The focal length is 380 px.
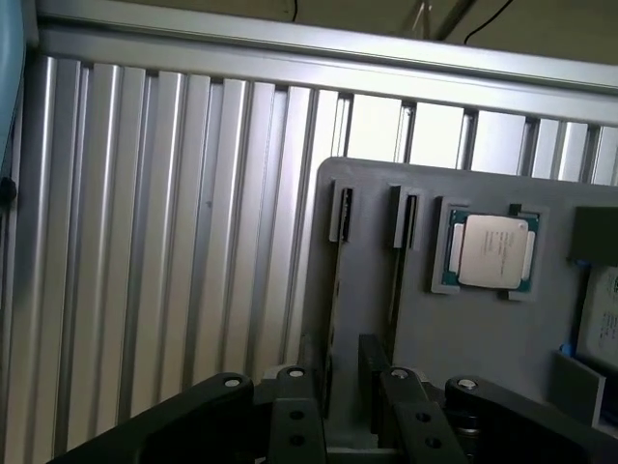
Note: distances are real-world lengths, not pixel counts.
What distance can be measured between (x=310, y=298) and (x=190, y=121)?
0.440ft

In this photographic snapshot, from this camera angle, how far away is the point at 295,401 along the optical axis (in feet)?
0.297

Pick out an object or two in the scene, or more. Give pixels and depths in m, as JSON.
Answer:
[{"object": "processor chip", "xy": [493, 249], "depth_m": 0.221}]

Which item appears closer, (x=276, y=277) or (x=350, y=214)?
(x=350, y=214)

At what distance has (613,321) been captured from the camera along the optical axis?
0.688 feet

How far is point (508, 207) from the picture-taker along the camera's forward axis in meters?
0.233

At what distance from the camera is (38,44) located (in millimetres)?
212

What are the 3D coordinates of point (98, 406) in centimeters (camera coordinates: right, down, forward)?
(-13.7, 11.2, 24.7)

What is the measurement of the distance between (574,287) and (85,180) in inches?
12.46

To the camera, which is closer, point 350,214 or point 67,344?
point 350,214

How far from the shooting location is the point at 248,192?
24.1cm

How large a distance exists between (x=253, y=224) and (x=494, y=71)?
0.180 meters

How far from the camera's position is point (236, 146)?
23.9cm

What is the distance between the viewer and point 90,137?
237mm

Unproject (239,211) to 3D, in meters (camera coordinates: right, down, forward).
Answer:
(-0.043, -0.016, 0.241)

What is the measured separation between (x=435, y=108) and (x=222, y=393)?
0.694 ft

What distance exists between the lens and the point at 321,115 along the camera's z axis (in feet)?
0.778

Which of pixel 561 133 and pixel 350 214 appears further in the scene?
pixel 561 133
